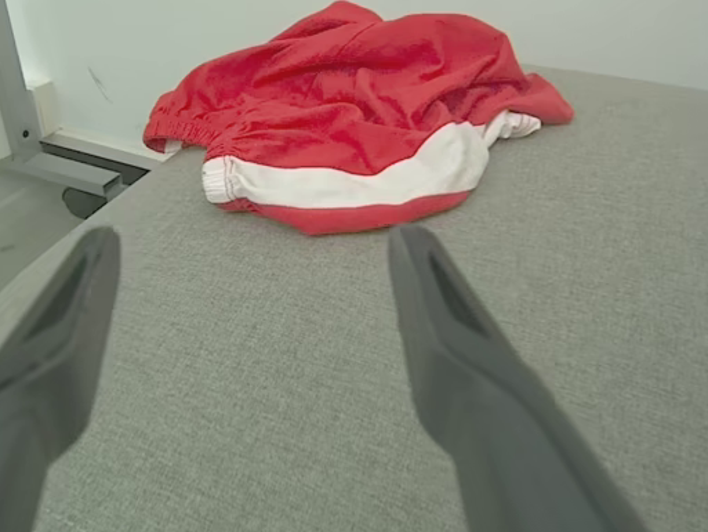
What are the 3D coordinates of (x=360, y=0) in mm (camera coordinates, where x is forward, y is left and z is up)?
(756, -8, 304)

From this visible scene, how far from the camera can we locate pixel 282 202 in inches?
13.49

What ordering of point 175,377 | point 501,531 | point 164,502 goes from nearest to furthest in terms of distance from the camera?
1. point 501,531
2. point 164,502
3. point 175,377

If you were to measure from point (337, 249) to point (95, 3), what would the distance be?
2.441 feet

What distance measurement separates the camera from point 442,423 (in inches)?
3.68

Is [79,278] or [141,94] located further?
[141,94]

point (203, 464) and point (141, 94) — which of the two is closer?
point (203, 464)

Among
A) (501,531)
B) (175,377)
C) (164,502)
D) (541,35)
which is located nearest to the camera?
(501,531)

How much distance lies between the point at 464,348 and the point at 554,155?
0.341 meters

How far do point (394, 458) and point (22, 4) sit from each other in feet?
3.183

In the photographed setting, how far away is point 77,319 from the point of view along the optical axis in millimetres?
82

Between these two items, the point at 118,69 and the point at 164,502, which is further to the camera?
the point at 118,69

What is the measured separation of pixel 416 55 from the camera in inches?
17.53

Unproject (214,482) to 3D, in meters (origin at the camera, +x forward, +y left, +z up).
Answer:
(0.243, 0.051, -0.079)

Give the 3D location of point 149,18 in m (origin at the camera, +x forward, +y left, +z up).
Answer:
(0.864, 0.277, 0.339)

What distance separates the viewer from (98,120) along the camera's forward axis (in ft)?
3.230

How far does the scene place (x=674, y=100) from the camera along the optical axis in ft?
1.599

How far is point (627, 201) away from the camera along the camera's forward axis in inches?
14.51

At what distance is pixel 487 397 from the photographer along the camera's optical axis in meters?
0.087

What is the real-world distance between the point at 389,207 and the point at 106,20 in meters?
0.730

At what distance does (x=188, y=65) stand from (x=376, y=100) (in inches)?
21.78

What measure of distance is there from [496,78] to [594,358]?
8.59 inches

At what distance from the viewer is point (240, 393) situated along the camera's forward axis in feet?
0.890
